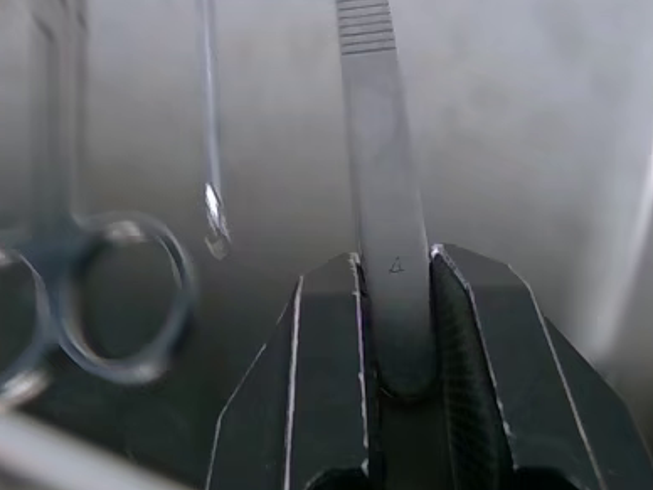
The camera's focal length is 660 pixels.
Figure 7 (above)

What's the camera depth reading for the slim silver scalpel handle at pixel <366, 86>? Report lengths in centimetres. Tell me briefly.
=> 11.4 centimeters from the camera.
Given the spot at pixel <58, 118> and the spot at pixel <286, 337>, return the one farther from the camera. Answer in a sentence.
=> The more distant is the spot at pixel <58, 118>.
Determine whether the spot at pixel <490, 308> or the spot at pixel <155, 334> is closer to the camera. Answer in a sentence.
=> The spot at pixel <490, 308> is closest.
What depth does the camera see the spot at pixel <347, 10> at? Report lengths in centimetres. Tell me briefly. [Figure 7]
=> About 12.2 centimeters.
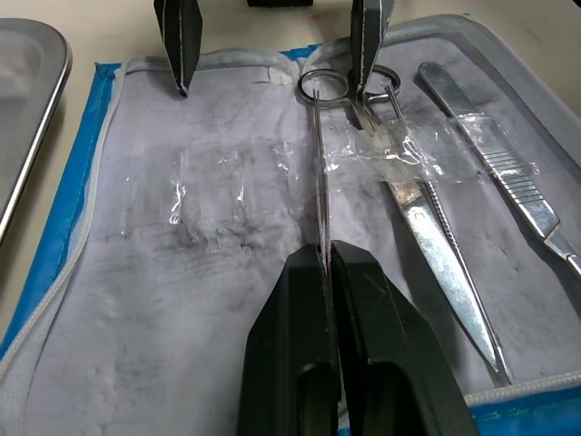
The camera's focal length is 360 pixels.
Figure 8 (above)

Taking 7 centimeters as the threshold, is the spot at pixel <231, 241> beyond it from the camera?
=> yep
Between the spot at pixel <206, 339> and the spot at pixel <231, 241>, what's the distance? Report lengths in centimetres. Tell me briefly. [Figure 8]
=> Around 2.9 centimeters, point to point.
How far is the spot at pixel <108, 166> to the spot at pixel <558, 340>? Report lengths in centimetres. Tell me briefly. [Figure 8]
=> About 14.5 centimeters, straight-line.
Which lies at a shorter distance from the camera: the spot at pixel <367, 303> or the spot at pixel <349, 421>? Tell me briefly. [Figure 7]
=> The spot at pixel <349, 421>.
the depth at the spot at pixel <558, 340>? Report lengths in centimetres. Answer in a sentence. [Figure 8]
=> The depth is 8.8 centimeters.
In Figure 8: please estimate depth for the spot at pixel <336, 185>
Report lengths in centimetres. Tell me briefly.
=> Roughly 11.8 centimeters from the viewpoint.
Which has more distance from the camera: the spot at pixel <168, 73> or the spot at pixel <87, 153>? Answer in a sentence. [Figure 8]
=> That would be the spot at pixel <168, 73>.
